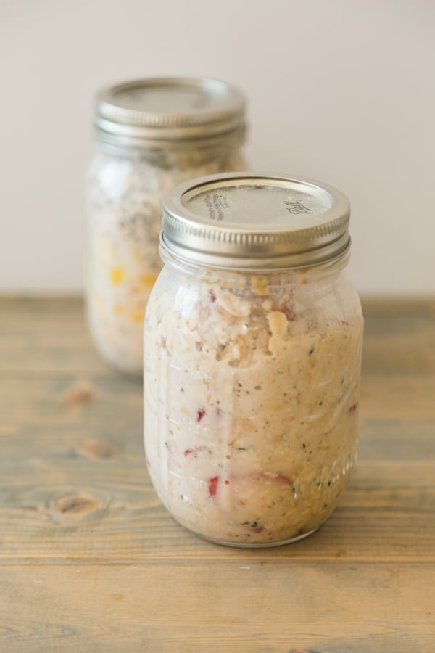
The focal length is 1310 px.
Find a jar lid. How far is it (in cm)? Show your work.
Position in the image: (255, 222)
Edges: (164, 220), (348, 223)
Size in the image = sqrt((348 - 164)^2 + (223 - 220)^2) = 184 px
Physical size ≈ 6.9 cm
Distance = focal length * physical size / size in the image = 1310 * 6.9 / 184 = 49.1 cm
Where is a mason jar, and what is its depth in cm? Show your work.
Position in the image: (254, 358)
Edges: (248, 544), (257, 175)
Size in the image = sqrt((257 - 248)^2 + (544 - 175)^2) = 369 px
Physical size ≈ 14.0 cm
Distance = focal length * physical size / size in the image = 1310 * 14.0 / 369 = 49.7 cm
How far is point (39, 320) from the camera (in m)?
0.73
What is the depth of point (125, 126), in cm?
61.1
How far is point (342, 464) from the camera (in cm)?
52.1
